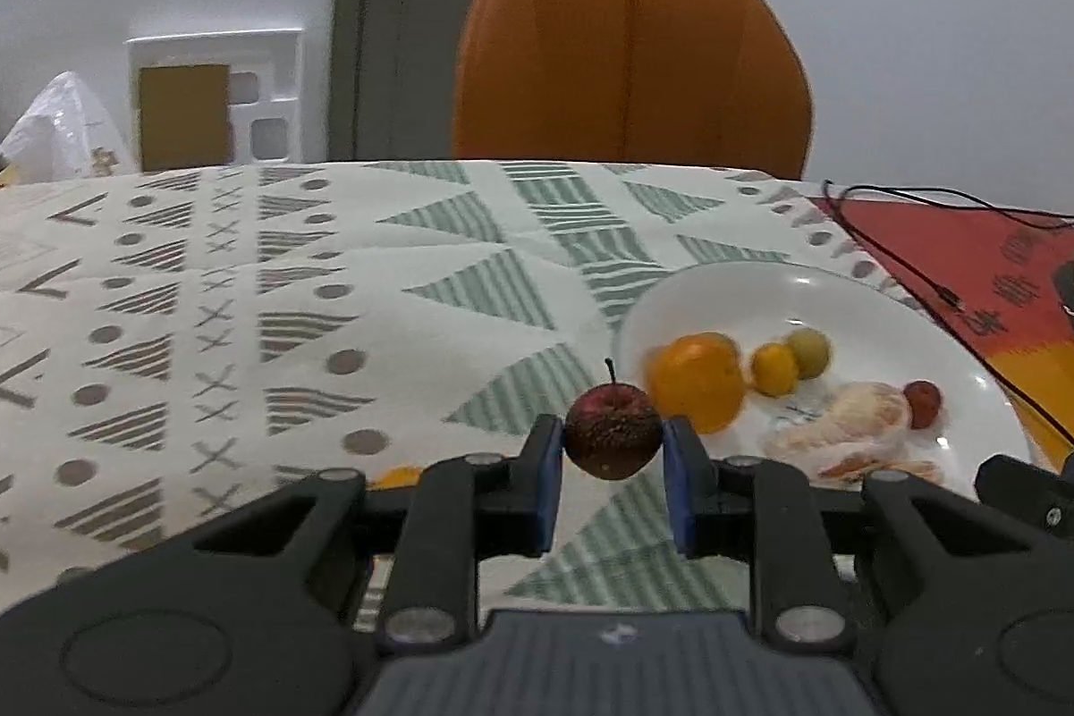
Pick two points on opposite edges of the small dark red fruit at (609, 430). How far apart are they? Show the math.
Physical size ≈ 2.0 cm
Edge pixels: (585, 392), (636, 472)
Size in pixels = √((636 − 585)² + (472 − 392)²) = 95 px
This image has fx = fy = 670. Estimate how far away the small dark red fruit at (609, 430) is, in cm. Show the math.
Distance = focal length × physical size ÷ size in pixels = 670 × 2.0 ÷ 95 = 14.1 cm
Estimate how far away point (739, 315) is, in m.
0.341
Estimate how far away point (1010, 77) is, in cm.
81.7
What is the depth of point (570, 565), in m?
0.222
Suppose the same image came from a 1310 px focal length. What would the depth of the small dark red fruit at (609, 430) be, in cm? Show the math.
Distance = focal length × physical size ÷ size in pixels = 1310 × 2.0 ÷ 95 = 27.6 cm
